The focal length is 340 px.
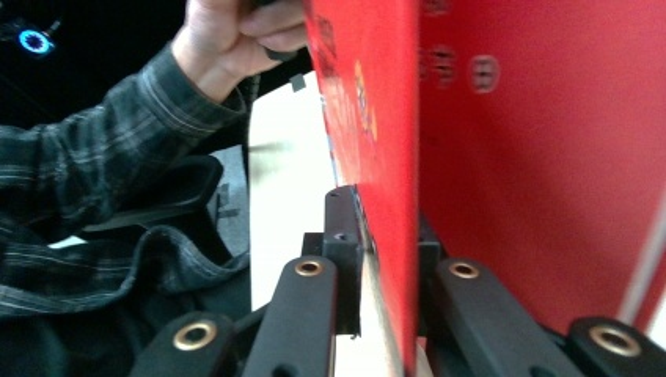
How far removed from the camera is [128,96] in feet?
1.027

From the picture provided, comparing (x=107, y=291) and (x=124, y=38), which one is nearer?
(x=107, y=291)

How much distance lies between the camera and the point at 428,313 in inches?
2.82

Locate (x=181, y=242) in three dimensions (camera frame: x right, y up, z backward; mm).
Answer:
(-167, -60, -377)

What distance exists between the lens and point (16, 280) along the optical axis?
306 millimetres

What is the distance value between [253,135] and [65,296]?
0.874 ft

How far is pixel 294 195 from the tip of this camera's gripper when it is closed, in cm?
23.9

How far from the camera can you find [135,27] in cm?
96.9

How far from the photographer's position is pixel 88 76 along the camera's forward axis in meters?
1.021

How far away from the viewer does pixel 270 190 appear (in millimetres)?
367

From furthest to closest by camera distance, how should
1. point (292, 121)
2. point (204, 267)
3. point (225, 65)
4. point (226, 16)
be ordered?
point (292, 121) → point (204, 267) → point (225, 65) → point (226, 16)

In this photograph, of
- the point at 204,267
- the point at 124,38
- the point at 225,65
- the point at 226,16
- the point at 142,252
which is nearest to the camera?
the point at 226,16

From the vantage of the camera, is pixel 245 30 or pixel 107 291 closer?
pixel 245 30

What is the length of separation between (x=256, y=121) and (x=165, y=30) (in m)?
0.740

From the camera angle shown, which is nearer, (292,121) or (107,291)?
(107,291)

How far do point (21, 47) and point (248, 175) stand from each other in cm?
98.2

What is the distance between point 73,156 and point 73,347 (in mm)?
180

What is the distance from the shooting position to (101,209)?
0.373 m

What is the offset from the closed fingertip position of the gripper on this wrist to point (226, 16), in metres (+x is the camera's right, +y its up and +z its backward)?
(-0.080, 0.123, -0.118)

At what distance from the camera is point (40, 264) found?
1.059ft

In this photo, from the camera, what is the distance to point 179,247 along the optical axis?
0.375m

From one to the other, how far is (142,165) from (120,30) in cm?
85.5

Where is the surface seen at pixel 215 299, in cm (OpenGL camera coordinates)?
(-12.5, -12.0, -36.7)

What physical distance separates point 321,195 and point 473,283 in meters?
0.269

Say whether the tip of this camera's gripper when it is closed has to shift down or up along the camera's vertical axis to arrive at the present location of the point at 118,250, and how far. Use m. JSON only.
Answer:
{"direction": "down", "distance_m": 0.067}

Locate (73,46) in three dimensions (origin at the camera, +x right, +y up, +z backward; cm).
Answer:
(-73.5, 40.3, -96.0)
